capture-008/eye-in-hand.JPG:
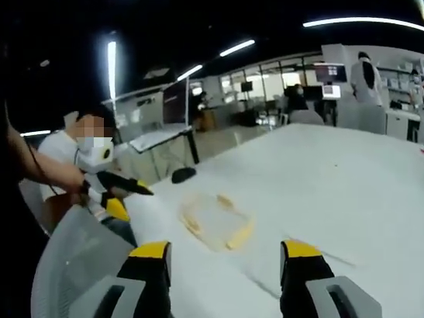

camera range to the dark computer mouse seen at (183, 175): 59.5 cm
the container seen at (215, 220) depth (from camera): 35.5 cm
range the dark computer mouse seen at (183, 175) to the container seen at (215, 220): 27.8 cm
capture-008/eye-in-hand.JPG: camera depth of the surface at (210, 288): 19.8 cm
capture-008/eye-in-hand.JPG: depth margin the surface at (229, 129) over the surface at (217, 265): 471.2 cm
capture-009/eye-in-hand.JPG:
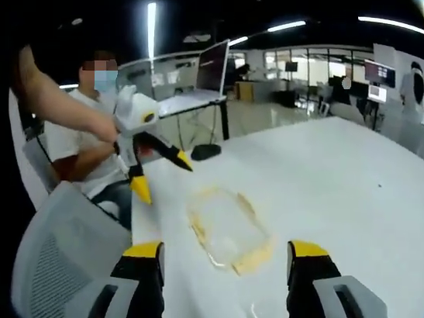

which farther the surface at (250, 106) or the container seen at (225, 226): the surface at (250, 106)
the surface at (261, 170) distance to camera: 42.0 cm
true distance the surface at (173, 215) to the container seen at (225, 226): 11.2 cm
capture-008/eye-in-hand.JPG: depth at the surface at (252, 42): 357.7 cm
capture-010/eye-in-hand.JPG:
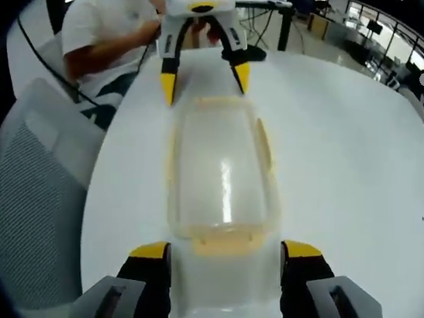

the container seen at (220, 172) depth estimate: 17.8 cm
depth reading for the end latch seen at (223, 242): 13.9 cm
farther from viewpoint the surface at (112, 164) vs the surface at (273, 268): the surface at (112, 164)
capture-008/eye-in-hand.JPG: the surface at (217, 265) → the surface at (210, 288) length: 4.8 cm
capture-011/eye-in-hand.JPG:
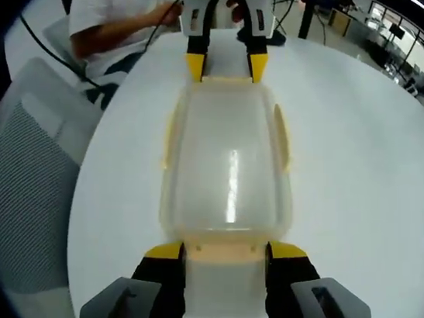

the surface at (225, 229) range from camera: 12.3 cm
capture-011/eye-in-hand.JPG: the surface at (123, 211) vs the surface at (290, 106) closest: the surface at (123, 211)
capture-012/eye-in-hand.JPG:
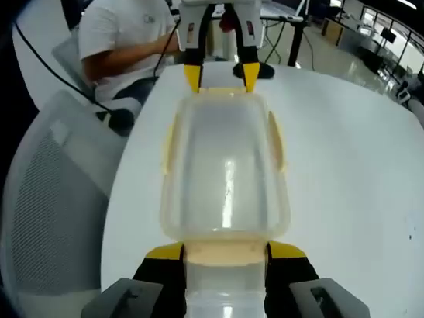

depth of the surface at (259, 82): 34.1 cm
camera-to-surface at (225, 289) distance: 14.8 cm
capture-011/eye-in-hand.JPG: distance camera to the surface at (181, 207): 13.6 cm
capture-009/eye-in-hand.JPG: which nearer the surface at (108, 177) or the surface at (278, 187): the surface at (278, 187)
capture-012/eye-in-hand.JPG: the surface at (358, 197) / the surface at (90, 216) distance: 45.3 cm
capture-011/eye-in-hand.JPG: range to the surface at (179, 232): 12.6 cm
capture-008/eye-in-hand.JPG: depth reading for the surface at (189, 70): 493.9 cm
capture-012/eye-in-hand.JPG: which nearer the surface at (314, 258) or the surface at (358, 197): the surface at (314, 258)
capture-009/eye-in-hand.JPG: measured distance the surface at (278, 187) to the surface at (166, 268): 29.0 cm
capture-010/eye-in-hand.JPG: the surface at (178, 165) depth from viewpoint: 18.5 cm
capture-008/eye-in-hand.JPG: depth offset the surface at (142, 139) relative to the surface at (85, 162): 54.6 cm
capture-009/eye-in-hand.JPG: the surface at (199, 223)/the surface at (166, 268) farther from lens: the surface at (199, 223)
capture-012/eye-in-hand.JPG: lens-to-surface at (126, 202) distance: 21.7 cm
